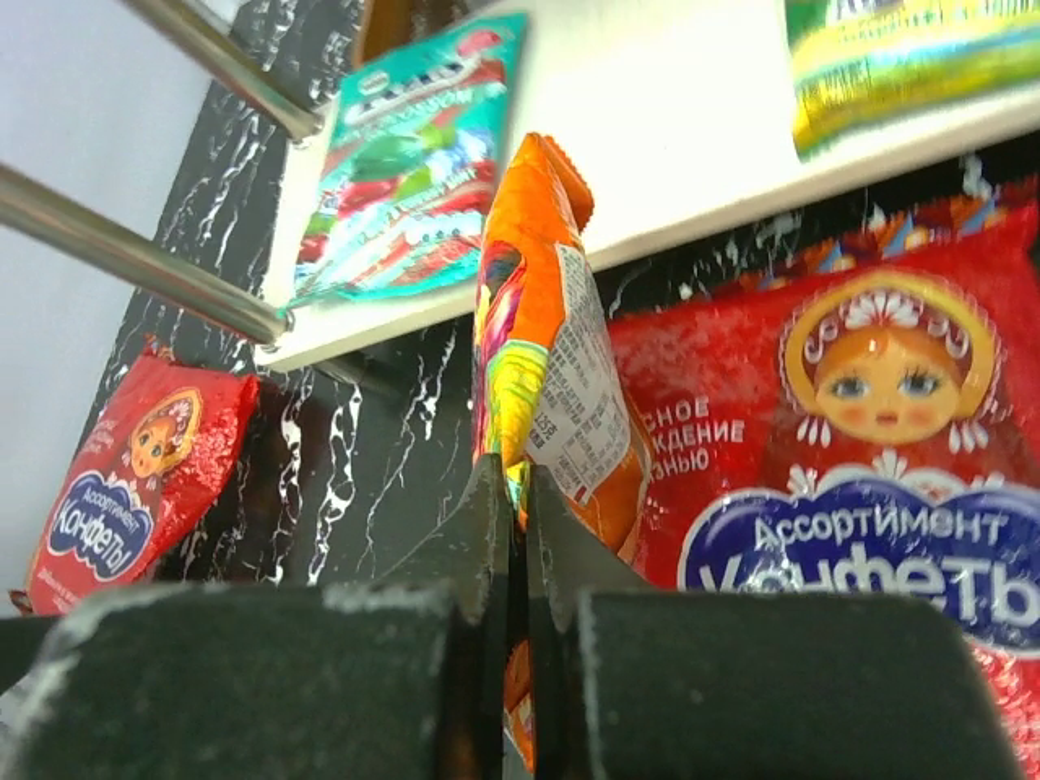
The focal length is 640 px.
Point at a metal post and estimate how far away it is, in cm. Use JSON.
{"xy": [34, 210], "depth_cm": 27.3}
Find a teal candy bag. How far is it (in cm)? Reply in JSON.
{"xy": [413, 158], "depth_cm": 33.0}
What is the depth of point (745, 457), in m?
0.236
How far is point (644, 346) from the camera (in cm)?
27.3
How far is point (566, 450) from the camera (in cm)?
14.8
